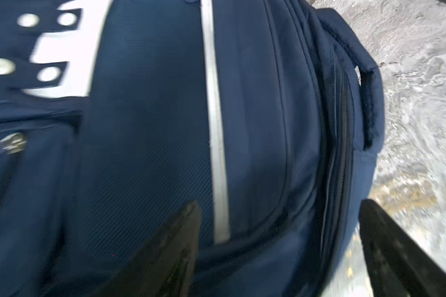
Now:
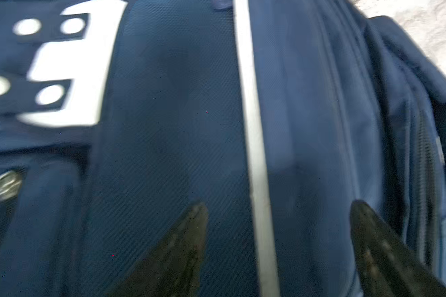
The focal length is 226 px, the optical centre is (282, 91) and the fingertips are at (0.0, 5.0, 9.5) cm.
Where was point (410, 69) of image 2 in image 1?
[342, 46]
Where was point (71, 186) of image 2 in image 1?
[66, 143]
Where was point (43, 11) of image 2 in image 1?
[40, 7]
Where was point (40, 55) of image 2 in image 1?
[40, 43]
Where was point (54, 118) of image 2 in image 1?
[52, 91]
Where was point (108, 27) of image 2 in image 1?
[97, 19]
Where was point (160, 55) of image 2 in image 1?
[139, 40]
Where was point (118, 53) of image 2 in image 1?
[105, 39]
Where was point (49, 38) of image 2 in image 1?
[47, 29]
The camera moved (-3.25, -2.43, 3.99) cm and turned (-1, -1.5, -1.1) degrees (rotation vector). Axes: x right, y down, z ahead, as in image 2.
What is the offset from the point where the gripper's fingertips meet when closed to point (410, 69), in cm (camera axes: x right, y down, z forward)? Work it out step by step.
Match in image 1: (342, 46)
Lens distortion: small
Without the rotation = (342, 46) rotated by (1, 1.5, 1.1) degrees = (350, 43)
Parallax in x = 350 − 410 = -60 px
Pixels from centre = 350 − 282 = 68 px
Depth = (focal length × move right − pixels from centre × move ahead) ÷ parallax = (226 × (-3.25) − 68 × 3.99) ÷ (-60) = (-734.5 − 271.32) ÷ (-60) = -1005.82 ÷ (-60) = 16.8 cm
Right of the camera = (x − centre x) × depth ÷ focal length = (410 − 282) × 16.8 ÷ 226 = 9.5 cm
Down from the camera = (y − centre y) × depth ÷ focal length = (69 − 91) × 16.8 ÷ 226 = -1.6 cm
From the fingertips = (right, down, depth) − fingertips = (9.5, -1.6, 16.8) − (0.0, 5.0, 9.5) = (9.5, -6.6, 7.3) cm
Would the fingertips close on that exact spot? no
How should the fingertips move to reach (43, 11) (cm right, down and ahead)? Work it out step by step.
Match in image 1: (40, 7)
Lens distortion: small, but non-square pixels can throw off triangulation
Depth by eye ≈ 18.4 cm
Right of the camera ≈ -19.6 cm
Down from the camera ≈ -6.1 cm
From the fingertips = (right, down, depth) − fingertips = (-19.6, -6.1, 18.4) − (0.0, 5.0, 9.5) = (-19.6, -11.1, 8.9) cm
Would the fingertips close on that exact spot? no
